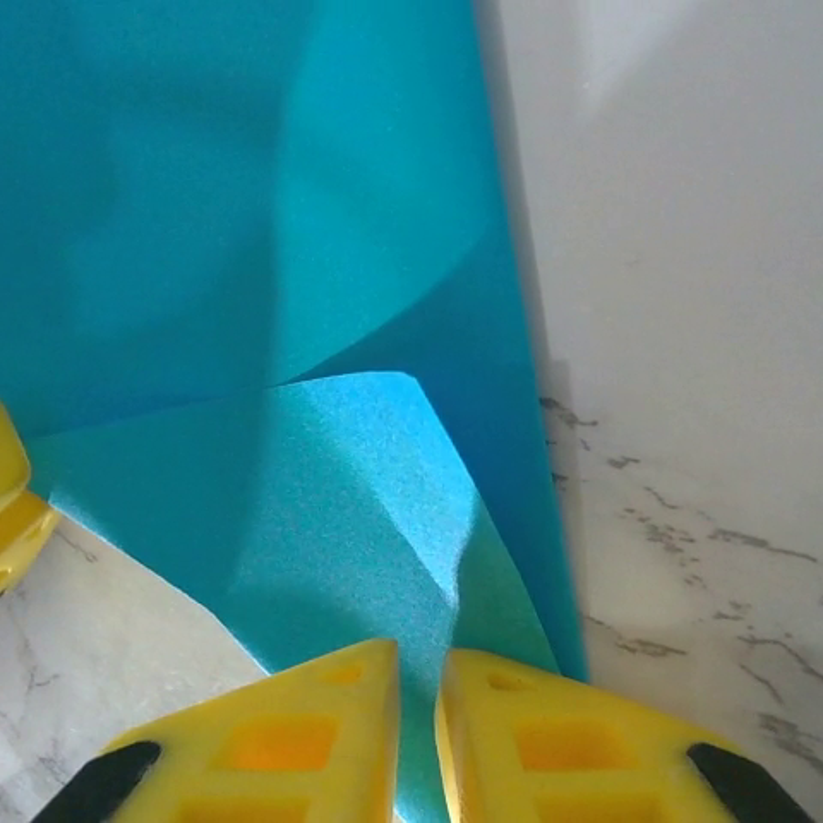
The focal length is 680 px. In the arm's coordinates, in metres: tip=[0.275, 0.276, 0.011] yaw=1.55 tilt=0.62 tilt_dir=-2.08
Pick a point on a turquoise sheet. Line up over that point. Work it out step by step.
Turquoise sheet: at (186, 206)
Where the gripper would land: (430, 676)
Offset right in the picture ≈ -0.042 m
Offset up in the picture ≈ 0.066 m
Picture right, in the arm's axes = (cos(yaw), sin(yaw)) = (cos(1.55), sin(1.55)) = (0.021, 1.000)
Picture up, in the arm's axes = (-sin(yaw), cos(yaw)) = (-1.000, 0.021)
Move = offset right × picture right + offset up × picture up = -0.042 × (0.021, 1.000) + 0.066 × (-1.000, 0.021) = (-0.067, -0.041) m
Goal = tip + move = (0.275, 0.276) + (-0.067, -0.041) = (0.208, 0.235) m
Distance to move = √((-0.067)² + (-0.041)²) = 0.079 m
Lined up before the move (within 0.02 m)? 0.079 ≥ 0.02, so no
